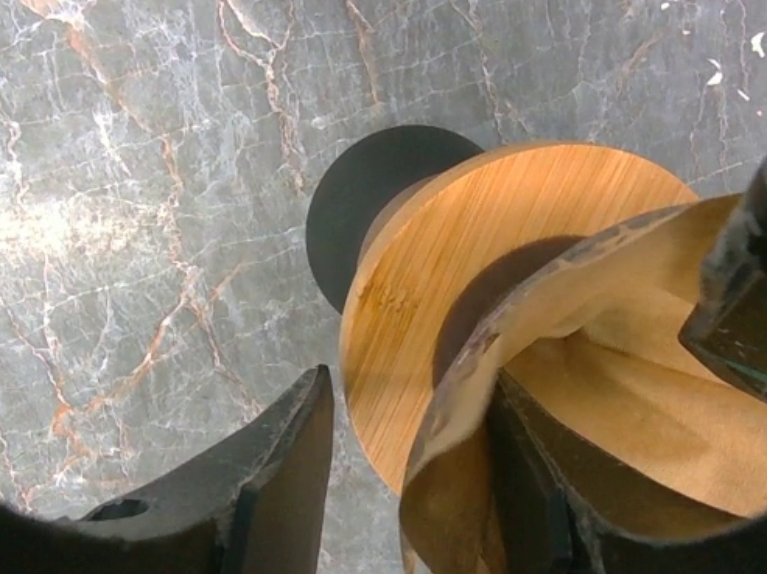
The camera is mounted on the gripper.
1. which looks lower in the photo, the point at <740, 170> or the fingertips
The fingertips
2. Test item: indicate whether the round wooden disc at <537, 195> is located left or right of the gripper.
Right
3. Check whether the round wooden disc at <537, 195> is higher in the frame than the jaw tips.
Yes
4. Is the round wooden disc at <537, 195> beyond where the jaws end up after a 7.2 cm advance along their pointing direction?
No
